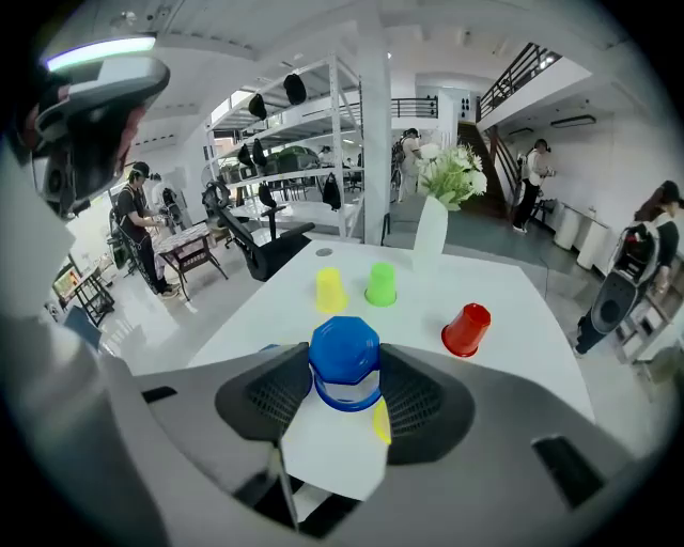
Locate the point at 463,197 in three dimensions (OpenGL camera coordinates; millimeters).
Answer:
(239, 144, -270)

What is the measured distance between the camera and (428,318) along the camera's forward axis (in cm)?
29.5

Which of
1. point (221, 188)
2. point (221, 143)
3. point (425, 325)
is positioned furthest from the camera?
point (221, 143)

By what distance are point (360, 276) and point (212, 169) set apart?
8.674 feet

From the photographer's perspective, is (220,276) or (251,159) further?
(220,276)

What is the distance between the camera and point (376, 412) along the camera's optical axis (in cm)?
17.2

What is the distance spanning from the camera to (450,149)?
24.2 centimetres

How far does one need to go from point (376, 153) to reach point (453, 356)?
1.570 metres

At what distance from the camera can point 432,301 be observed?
13.09 inches

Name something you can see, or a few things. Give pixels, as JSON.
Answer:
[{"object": "railed mezzanine", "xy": [523, 67]}]

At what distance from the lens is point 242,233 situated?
87.7 cm

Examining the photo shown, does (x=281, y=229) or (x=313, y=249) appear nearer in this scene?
(x=313, y=249)

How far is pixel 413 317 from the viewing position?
30.2cm

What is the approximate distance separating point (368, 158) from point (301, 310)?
1.505m

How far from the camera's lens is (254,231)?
2.555 m

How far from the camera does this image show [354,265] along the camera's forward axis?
1.541 feet

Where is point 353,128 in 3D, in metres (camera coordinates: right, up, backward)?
(0.073, 1.332, -1.257)

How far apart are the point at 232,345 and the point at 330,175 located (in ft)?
3.892
